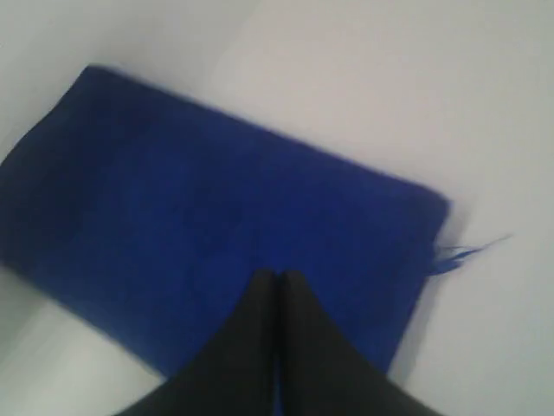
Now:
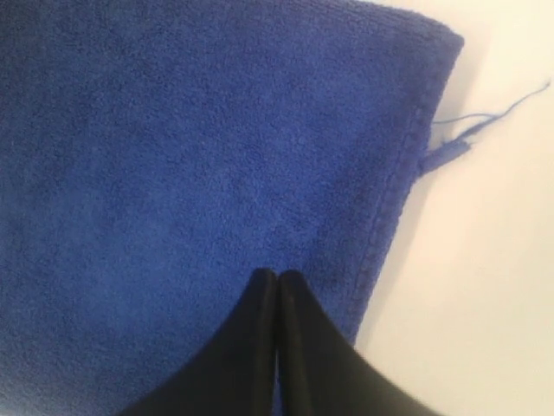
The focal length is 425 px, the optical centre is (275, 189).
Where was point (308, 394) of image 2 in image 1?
on the gripper
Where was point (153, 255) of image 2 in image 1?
hidden
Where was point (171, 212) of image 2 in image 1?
hidden
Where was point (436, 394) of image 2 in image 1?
out of view
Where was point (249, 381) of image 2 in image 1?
on the gripper
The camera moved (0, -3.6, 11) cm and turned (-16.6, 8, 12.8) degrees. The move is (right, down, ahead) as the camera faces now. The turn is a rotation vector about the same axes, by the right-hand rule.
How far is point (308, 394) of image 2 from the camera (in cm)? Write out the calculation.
Same point in image 1: it moves with the camera, so can't triangulate
Depth by eye: about 6.3 cm
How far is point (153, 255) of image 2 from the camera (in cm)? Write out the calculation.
Same point in image 1: hidden, so can't triangulate
Depth by eye: about 14.9 cm
